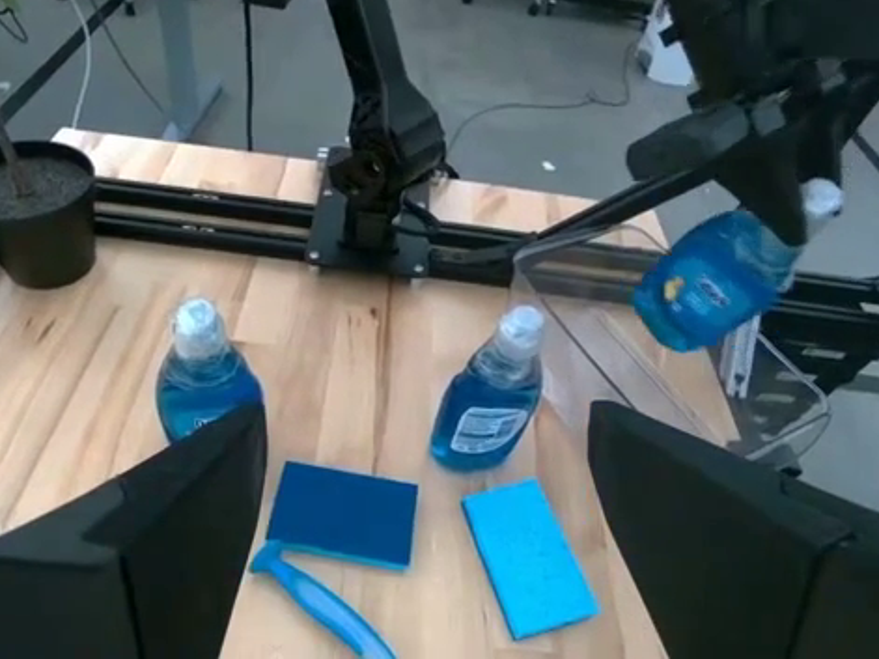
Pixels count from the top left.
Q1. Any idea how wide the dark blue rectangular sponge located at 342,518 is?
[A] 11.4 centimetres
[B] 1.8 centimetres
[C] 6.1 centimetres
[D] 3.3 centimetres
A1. [C] 6.1 centimetres

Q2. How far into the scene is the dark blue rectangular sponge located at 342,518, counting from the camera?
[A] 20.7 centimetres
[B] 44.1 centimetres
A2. [B] 44.1 centimetres

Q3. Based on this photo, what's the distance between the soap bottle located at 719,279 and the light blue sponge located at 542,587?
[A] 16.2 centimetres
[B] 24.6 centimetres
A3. [B] 24.6 centimetres

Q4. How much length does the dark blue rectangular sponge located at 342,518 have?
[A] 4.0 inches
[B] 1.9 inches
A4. [A] 4.0 inches

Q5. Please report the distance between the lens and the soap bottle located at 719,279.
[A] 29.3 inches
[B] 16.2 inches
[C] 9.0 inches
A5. [B] 16.2 inches

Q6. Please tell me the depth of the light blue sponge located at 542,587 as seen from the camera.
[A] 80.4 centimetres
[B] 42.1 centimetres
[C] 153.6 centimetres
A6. [B] 42.1 centimetres

